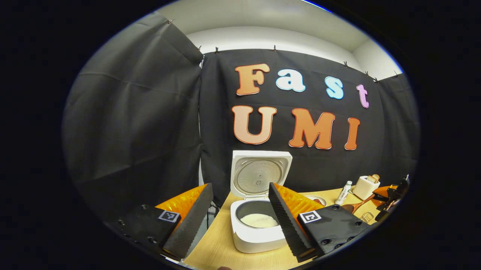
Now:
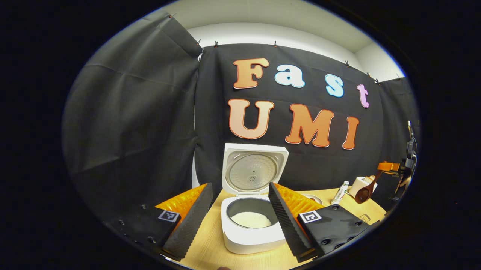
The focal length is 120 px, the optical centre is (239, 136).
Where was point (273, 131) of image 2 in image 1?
[276, 136]
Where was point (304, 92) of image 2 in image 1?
[305, 96]
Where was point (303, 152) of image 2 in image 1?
[306, 155]
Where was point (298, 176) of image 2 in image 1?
[302, 179]
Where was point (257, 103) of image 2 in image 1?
[260, 109]
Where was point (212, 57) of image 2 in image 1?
[213, 63]
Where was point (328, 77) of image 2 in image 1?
[328, 79]
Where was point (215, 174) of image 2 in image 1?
[221, 178]
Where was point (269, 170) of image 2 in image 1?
[275, 174]
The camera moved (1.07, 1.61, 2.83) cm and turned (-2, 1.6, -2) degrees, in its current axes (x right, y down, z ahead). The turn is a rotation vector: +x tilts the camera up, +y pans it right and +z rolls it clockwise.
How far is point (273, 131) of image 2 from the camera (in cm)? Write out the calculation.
Same point in image 1: (276, 136)
Lens distortion: small
Without the rotation = (276, 136) rotated by (2, -1.6, 2) degrees = (272, 133)
Disparity in y = 133 - 131 = 2 px, too small to triangulate
Estimated depth ~ 81.5 cm
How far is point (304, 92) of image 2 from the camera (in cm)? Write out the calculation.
Same point in image 1: (305, 96)
Lens distortion: too large to triangulate
Estimated depth ~ 74.6 cm
